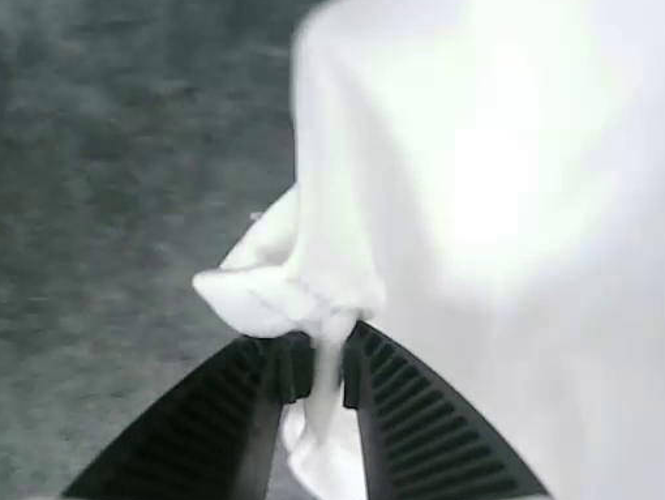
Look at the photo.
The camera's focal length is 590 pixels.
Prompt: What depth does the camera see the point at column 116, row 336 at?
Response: About 16.9 cm

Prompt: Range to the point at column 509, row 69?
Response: About 11.5 cm

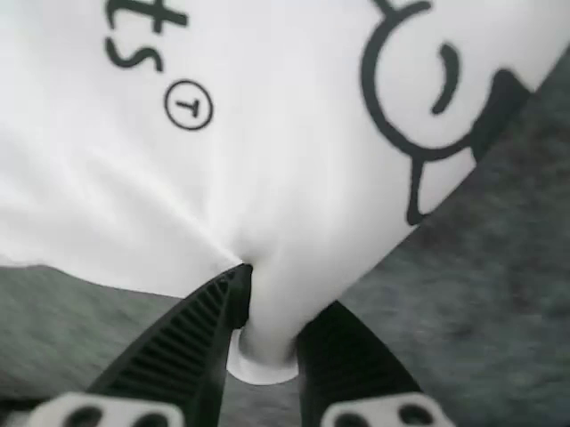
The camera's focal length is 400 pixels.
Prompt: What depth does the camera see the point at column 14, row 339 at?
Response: About 20.3 cm

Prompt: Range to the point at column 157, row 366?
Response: About 8.7 cm

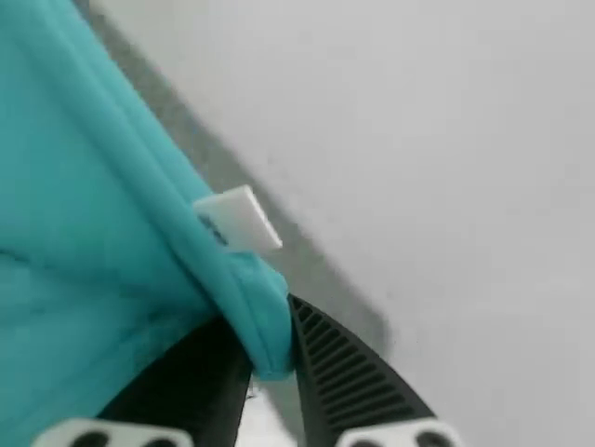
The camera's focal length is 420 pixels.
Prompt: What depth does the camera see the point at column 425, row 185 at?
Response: About 56.2 cm

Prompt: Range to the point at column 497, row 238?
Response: About 57.8 cm

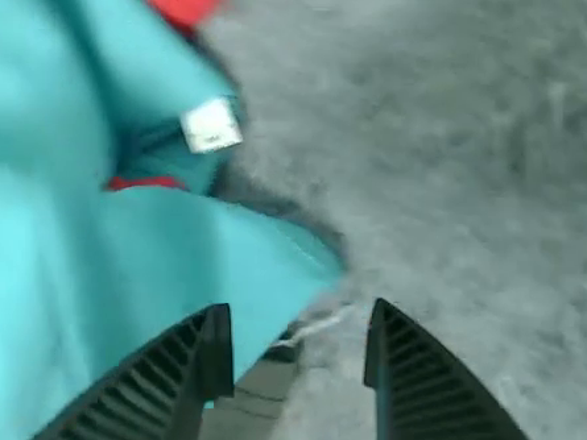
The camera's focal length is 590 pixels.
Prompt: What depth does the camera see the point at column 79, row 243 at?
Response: About 13.5 cm

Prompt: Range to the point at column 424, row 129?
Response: About 18.4 cm

